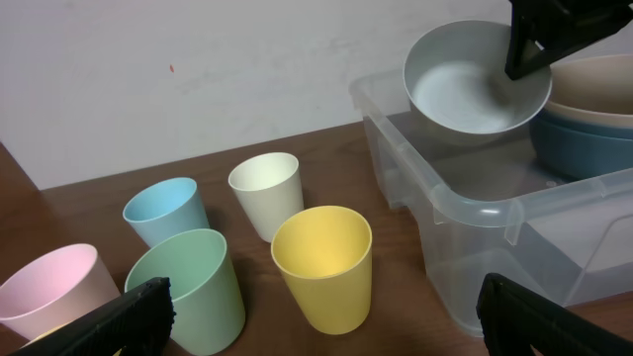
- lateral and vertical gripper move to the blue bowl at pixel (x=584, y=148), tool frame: Right by 10.0 in and down by 1.4 in.
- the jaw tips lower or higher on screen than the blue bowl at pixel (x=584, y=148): Lower.
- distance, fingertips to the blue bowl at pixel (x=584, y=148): 13.2 in.
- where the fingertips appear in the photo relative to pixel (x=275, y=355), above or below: Above.
